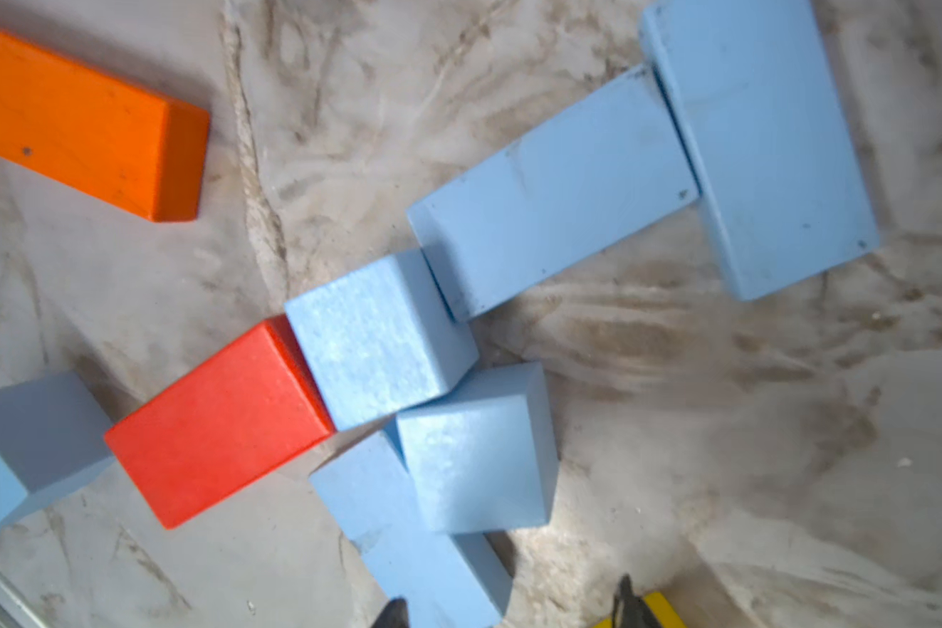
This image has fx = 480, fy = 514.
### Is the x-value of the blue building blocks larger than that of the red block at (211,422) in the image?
yes

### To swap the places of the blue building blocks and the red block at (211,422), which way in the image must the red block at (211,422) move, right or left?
right

